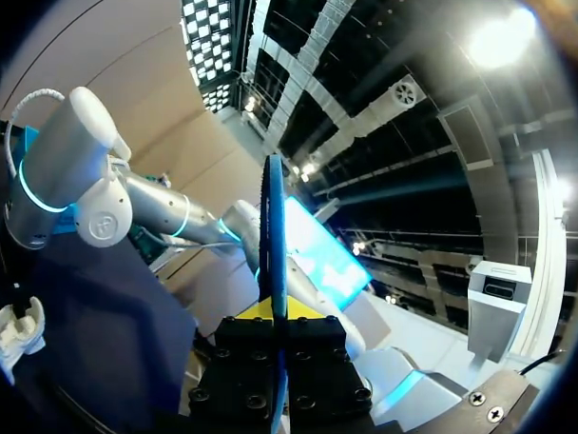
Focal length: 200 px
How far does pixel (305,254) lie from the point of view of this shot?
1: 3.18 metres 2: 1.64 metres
2

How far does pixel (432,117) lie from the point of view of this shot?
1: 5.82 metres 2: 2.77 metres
2

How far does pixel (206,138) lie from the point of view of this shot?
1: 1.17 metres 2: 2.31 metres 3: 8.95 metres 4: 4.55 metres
2

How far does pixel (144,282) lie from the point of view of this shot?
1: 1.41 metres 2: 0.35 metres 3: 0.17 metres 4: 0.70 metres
4

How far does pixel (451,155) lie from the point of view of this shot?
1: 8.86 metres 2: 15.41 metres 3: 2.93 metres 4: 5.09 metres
3

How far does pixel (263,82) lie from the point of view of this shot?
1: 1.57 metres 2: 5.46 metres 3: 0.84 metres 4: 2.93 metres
2

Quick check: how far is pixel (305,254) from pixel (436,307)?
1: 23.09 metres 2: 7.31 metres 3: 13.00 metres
2

